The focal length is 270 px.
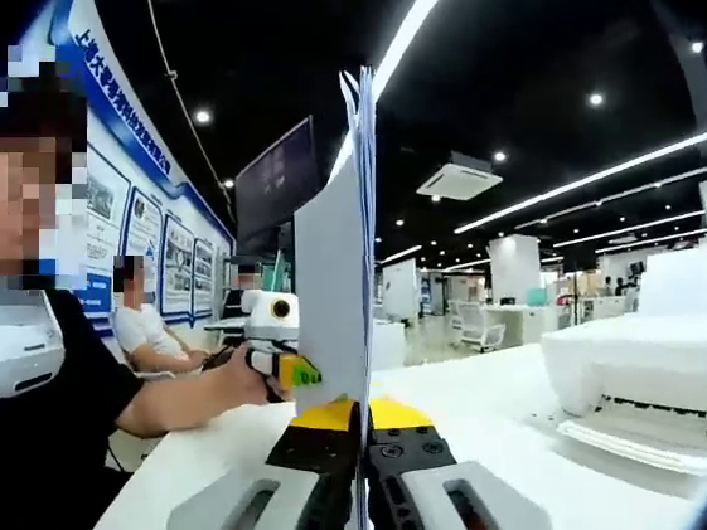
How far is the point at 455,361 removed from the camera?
787 millimetres

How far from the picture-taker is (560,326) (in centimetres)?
282.6

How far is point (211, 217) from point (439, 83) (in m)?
3.967

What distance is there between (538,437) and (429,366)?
0.514m

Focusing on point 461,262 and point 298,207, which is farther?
point 461,262

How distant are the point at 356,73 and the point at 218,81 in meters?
1.348

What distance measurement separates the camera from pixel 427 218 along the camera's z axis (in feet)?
17.202

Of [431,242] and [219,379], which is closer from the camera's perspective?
[219,379]

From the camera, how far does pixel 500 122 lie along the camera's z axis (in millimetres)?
2412

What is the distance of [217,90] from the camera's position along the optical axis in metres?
2.016

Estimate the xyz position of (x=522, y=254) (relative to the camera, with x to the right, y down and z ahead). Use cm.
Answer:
(391.1, -28.6, 528.1)

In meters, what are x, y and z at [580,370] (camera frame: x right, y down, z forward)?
(0.326, 0.147, 0.253)

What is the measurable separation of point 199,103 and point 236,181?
1.945 meters

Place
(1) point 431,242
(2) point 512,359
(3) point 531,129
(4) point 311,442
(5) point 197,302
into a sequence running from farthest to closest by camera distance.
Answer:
(1) point 431,242 > (5) point 197,302 > (3) point 531,129 > (2) point 512,359 > (4) point 311,442

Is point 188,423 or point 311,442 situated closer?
point 311,442

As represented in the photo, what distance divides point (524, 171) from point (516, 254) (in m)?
2.546

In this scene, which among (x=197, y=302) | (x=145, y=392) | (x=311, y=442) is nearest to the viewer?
(x=311, y=442)

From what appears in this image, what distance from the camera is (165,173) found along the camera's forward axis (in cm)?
222.2

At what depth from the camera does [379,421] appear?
0.280 feet

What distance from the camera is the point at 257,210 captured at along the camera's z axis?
3.532ft

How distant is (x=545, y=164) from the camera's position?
298.0 centimetres

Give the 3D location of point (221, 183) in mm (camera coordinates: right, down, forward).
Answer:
(-2183, -1376, 3864)

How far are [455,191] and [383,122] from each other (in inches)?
59.74
